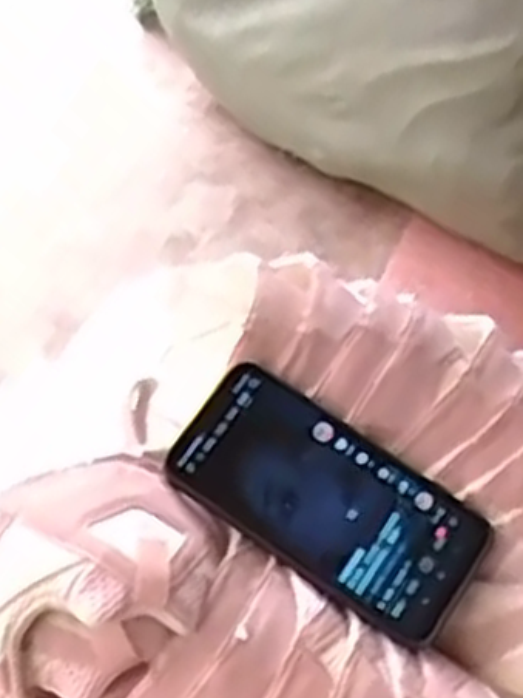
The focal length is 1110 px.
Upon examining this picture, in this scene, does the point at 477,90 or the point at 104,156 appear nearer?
the point at 477,90

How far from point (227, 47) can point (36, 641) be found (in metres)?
0.877

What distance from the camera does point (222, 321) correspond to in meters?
0.738

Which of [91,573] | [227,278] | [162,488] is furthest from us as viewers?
[227,278]

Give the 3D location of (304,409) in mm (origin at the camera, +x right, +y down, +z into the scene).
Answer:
(23, 33, 599)

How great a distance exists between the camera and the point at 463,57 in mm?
1068

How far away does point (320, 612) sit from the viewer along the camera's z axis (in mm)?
552

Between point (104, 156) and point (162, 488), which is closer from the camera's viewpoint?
point (162, 488)

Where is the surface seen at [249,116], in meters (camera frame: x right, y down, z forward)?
(-0.014, -0.278, 1.333)

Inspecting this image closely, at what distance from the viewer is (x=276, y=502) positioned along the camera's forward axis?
0.583m

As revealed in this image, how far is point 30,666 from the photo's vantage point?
0.544 meters

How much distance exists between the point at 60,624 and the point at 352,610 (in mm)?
144

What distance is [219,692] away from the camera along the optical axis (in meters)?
0.517

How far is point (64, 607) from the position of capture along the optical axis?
524mm

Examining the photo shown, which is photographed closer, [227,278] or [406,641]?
[406,641]

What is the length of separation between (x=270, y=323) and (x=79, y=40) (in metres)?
1.184

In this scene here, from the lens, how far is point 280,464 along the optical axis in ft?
1.938

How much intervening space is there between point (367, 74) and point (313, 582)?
709 millimetres

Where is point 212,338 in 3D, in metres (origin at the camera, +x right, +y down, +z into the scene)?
(-0.032, -0.007, 0.742)

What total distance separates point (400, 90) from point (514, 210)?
0.560 ft

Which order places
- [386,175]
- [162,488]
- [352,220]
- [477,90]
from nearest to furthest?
[162,488] < [477,90] < [386,175] < [352,220]

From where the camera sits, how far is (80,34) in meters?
1.705

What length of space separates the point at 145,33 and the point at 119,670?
1272mm
